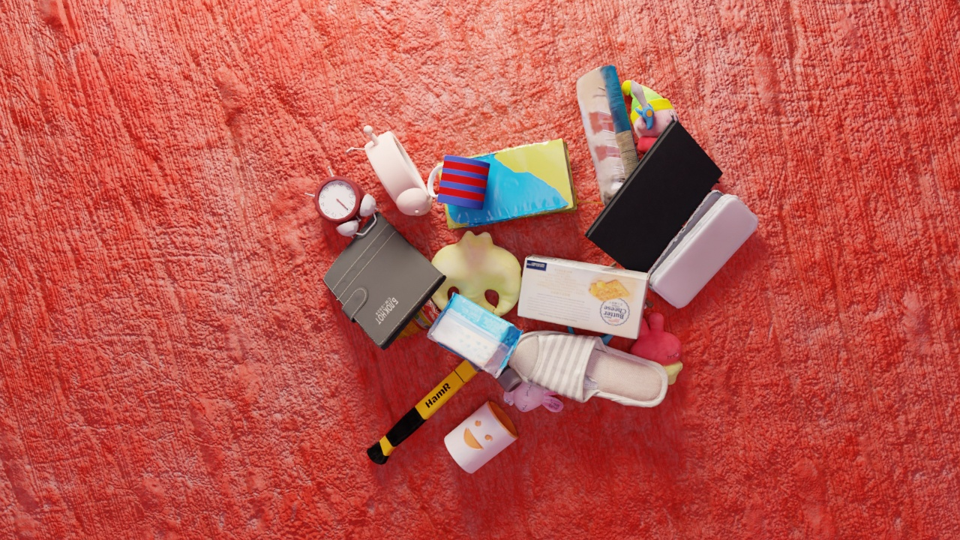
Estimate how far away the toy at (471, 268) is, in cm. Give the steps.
Endpoints: (432, 264), (520, 264)
Physical size ≈ 15.4 cm
Size in the image = 520 - 432 = 88 px
Focal length ≈ 690 px
Depth = focal length * physical size / size in the image = 690 * 15.4 / 88 = 120.8 cm
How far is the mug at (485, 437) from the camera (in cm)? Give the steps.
Endpoints: (454, 460), (508, 416)
Physical size ≈ 12.3 cm
Size in the image = sqrt((508 - 454)^2 + (460 - 416)^2) = 70 px
Depth = focal length * physical size / size in the image = 690 * 12.3 / 70 = 121.2 cm
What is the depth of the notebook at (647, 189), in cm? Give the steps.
Endpoints: (698, 144), (610, 256)
Physical size ≈ 23.8 cm
Size in the image = sqrt((698 - 610)^2 + (256 - 144)^2) = 142 px
Depth = focal length * physical size / size in the image = 690 * 23.8 / 142 = 115.6 cm
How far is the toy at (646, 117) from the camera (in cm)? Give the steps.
Endpoints: (627, 80), (646, 152)
Physical size ≈ 12.5 cm
Size in the image = sqrt((646 - 627)^2 + (152 - 80)^2) = 74 px
Depth = focal length * physical size / size in the image = 690 * 12.5 / 74 = 116.6 cm
